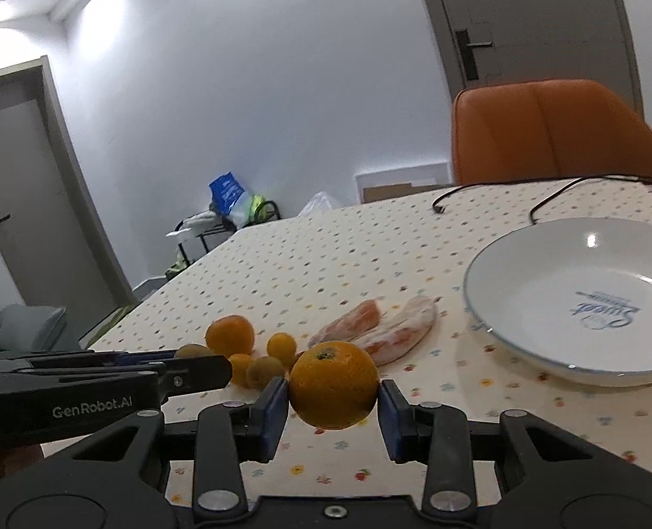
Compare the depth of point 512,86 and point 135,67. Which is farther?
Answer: Point 135,67
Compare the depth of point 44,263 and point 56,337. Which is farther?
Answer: Point 44,263
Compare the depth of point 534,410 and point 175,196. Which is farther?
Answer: Point 175,196
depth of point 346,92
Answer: About 1.74 m
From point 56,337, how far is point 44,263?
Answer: About 1.23 m
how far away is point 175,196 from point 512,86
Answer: About 2.17 m
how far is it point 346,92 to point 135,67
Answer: About 1.39 m
